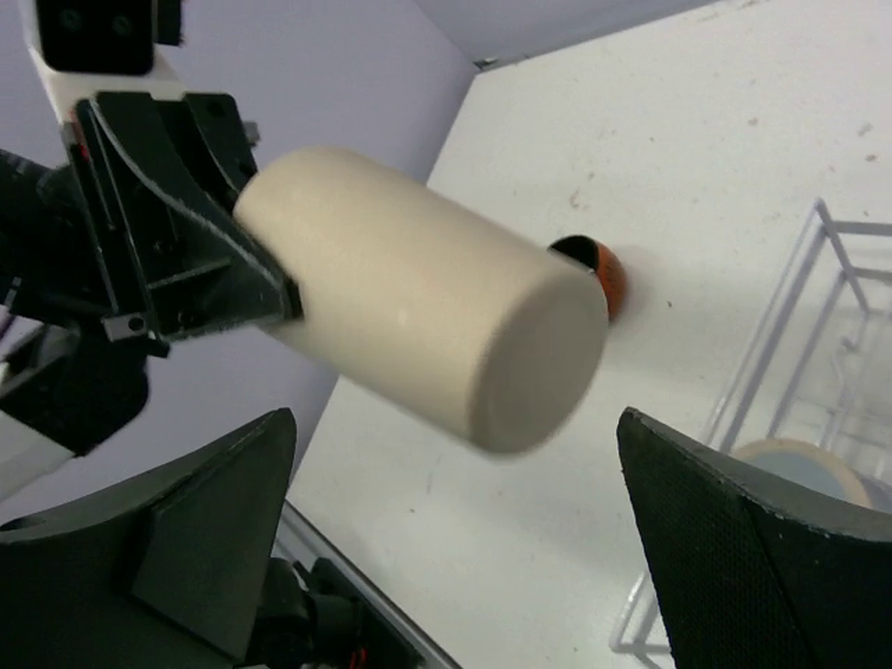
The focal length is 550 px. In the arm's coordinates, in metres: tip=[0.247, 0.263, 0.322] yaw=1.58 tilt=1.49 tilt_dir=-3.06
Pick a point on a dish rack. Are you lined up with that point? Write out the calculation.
Dish rack: at (813, 375)
Going straight down, the gripper lands at: (452, 409)
Gap right in the image ≈ 0.053 m
Gap up in the image ≈ 0.121 m
Image right, in the arm's axes = (cos(yaw), sin(yaw)) = (cos(1.58), sin(1.58)) = (-0.009, 1.000)
Image up, in the arm's axes = (-sin(yaw), cos(yaw)) = (-1.000, -0.009)
Move = gap right · image right + gap up · image up = 0.053 · (-0.009, 1.000) + 0.121 · (-1.000, -0.009) = (-0.121, 0.052) m
Goal = tip + move = (0.247, 0.263) + (-0.121, 0.052) = (0.126, 0.315) m
Length of the move = √((-0.121)² + 0.052²) = 0.132 m
Lined up (within 0.02 m)? 0.132 ≥ 0.02, so no
